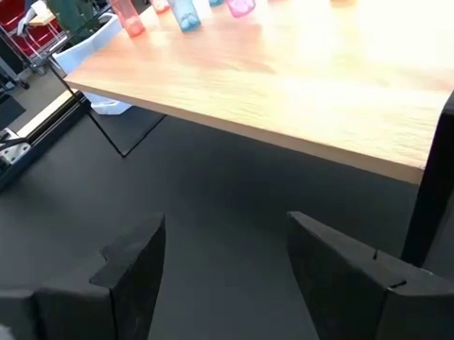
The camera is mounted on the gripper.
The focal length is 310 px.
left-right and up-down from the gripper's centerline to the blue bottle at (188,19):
2 centimetres left, 9 centimetres up
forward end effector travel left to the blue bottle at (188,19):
25 centimetres
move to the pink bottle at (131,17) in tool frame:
9 centimetres left, 10 centimetres up, 32 centimetres forward
